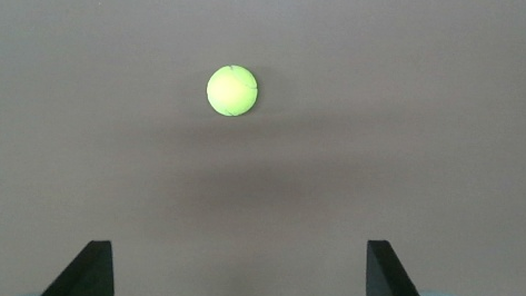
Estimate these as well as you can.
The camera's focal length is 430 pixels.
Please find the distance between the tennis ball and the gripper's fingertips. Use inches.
15.4 inches away.
